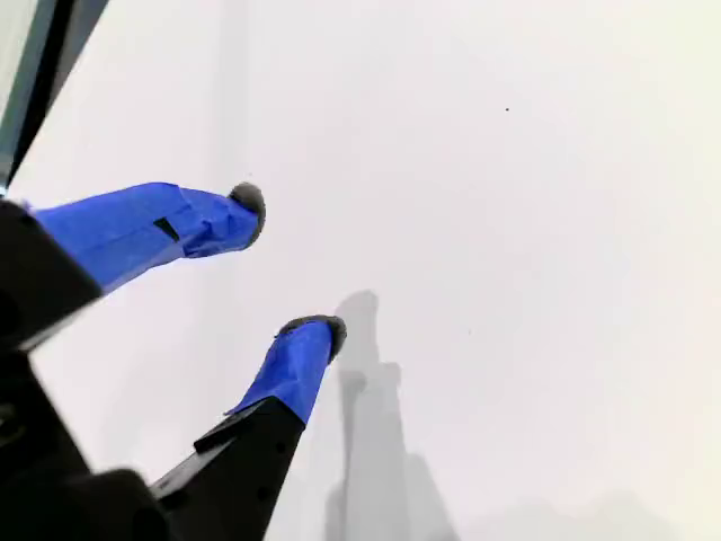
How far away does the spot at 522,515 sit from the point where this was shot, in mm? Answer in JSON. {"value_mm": 111}
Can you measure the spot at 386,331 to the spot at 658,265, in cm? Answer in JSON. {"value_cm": 7.2}
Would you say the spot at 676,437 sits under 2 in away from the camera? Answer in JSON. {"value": false}
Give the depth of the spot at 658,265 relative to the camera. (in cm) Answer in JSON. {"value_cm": 10.4}
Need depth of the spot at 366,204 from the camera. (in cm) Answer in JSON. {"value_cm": 16.6}
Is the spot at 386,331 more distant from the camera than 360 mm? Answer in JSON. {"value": false}
